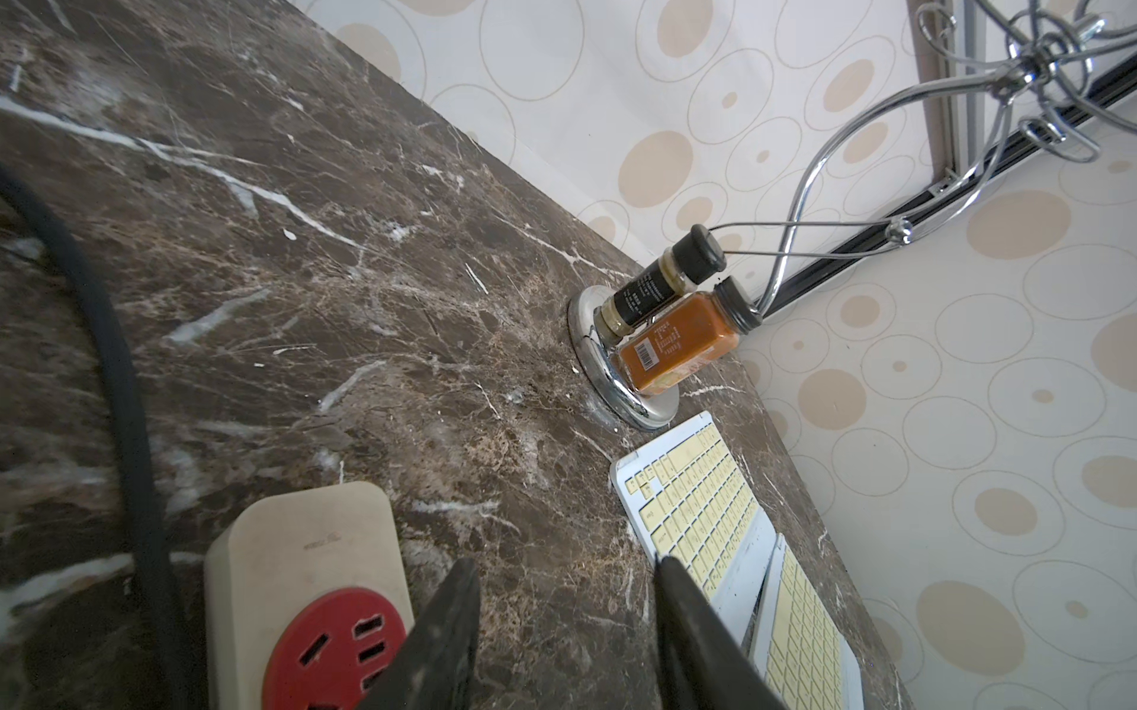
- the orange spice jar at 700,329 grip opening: 4.8 cm
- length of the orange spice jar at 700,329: 10.9 cm
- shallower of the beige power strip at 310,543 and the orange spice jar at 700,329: the beige power strip
